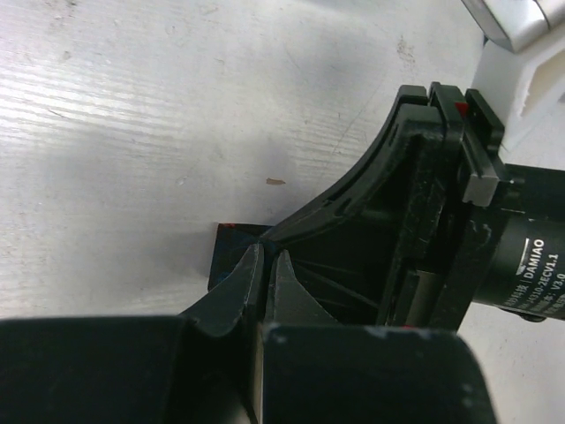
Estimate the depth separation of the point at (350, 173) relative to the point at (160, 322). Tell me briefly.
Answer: By about 123 mm.
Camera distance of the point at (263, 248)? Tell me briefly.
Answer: Depth: 141 mm.
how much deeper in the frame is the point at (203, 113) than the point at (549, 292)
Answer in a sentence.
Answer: The point at (203, 113) sits 60 mm further back.
